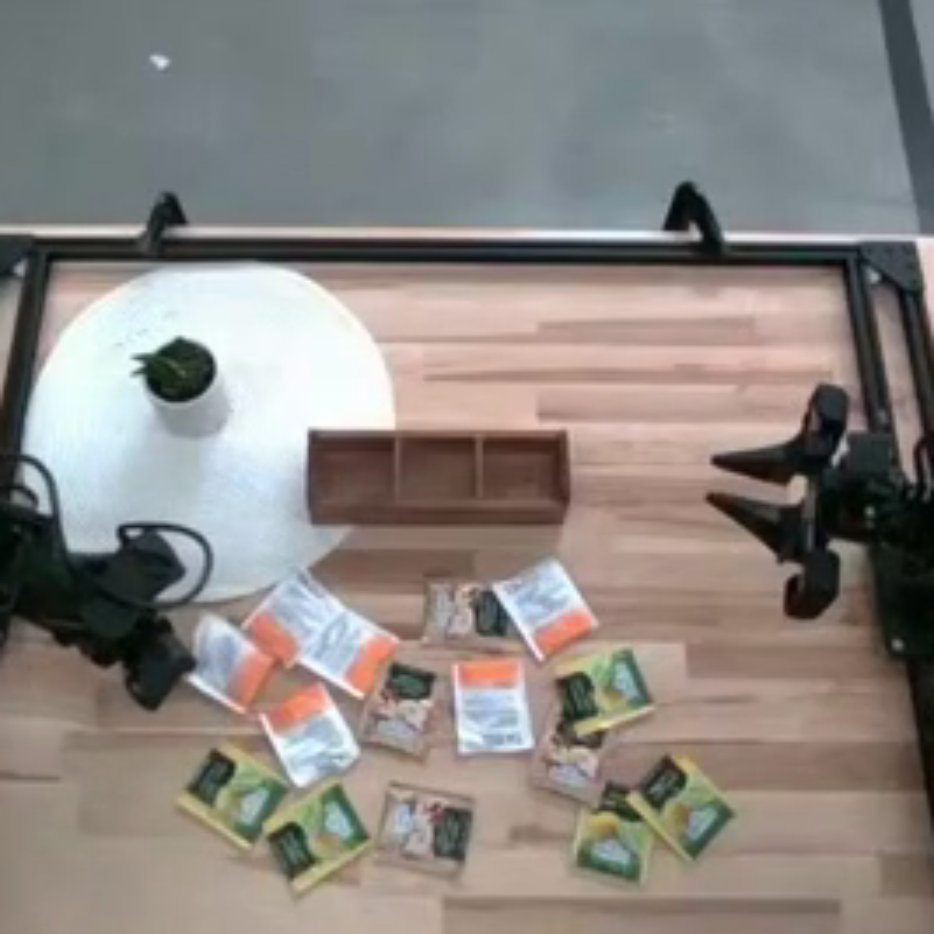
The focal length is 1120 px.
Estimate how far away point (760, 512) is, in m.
0.868
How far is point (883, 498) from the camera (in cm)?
80.6
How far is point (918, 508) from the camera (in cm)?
85.4
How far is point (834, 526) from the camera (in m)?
0.866
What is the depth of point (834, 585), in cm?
82.1
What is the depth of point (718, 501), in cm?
88.6
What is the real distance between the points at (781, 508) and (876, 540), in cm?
7.8
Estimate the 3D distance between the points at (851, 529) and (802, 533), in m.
0.051
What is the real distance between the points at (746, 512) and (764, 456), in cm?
5.0
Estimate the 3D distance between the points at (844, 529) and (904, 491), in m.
0.054
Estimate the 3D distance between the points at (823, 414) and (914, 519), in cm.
10.6
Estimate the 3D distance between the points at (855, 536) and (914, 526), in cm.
4.4
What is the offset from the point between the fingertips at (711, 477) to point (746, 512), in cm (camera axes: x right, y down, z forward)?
2.2, 2.7, -2.0
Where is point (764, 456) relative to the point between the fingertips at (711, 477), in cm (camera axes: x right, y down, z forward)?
4.1, -1.7, -0.4
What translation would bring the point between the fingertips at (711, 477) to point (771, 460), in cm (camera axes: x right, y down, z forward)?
4.7, -1.4, -0.4
